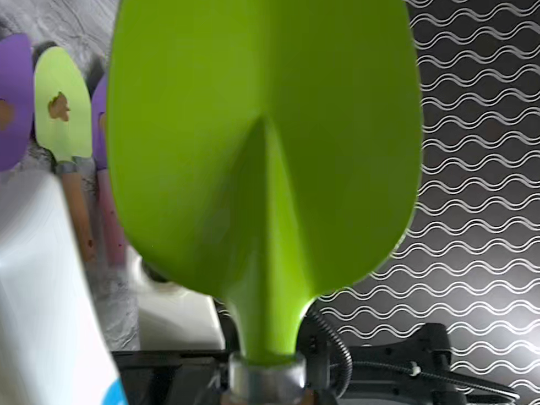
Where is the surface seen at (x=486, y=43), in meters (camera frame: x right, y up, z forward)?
(0.437, 0.301, 0.740)

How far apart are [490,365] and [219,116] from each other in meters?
0.897

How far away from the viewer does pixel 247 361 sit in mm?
83

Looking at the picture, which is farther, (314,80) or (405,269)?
(405,269)

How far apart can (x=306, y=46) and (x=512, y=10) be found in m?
0.873

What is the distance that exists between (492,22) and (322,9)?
33.37 inches

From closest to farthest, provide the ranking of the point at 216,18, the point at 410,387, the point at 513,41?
the point at 216,18 → the point at 410,387 → the point at 513,41

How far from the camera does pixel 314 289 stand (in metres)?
0.092

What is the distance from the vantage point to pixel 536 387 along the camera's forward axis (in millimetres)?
755

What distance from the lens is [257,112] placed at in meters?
0.083

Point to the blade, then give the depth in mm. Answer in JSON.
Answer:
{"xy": [263, 121], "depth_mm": 83}

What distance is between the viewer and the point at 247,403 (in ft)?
0.259

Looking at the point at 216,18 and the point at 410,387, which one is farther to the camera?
the point at 410,387

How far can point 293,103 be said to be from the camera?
0.270 feet

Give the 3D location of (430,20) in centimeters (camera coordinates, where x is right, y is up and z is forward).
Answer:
(33.1, 35.0, 75.6)

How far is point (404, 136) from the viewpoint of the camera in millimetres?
85

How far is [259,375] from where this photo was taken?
78 mm

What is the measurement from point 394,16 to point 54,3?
15.57 inches
